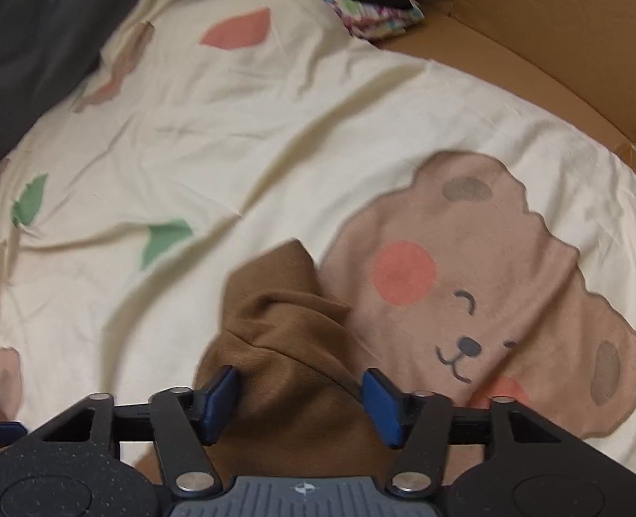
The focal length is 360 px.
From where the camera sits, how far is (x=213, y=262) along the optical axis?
218 millimetres

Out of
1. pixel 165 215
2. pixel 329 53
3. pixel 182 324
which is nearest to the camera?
pixel 182 324

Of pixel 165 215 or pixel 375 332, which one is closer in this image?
pixel 375 332

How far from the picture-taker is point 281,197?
9.18 inches

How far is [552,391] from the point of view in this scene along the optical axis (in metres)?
0.150

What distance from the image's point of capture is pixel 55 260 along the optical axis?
25.3cm

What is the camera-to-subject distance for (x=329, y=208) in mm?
222

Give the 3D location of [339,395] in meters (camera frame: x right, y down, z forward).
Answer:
(0.008, 0.048, 0.125)

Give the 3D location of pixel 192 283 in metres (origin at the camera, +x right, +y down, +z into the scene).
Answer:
(-0.075, 0.014, 0.213)

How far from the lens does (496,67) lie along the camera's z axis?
0.321 meters

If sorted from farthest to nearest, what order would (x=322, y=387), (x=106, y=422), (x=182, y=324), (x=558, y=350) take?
(x=182, y=324) > (x=558, y=350) > (x=322, y=387) > (x=106, y=422)

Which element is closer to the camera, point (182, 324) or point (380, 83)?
point (182, 324)

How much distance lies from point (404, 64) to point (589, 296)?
237 mm

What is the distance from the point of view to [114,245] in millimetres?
243

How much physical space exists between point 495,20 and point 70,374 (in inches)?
21.03

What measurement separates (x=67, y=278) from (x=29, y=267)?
0.219 feet

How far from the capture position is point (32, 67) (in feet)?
1.131

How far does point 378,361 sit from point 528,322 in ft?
0.265

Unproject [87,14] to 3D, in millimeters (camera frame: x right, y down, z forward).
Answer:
(-299, -333, 342)

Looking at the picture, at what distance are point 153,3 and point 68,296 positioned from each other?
388 mm

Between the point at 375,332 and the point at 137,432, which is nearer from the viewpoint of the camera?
the point at 137,432

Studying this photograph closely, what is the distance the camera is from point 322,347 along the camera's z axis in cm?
13.5

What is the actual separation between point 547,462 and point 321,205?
7.47 inches
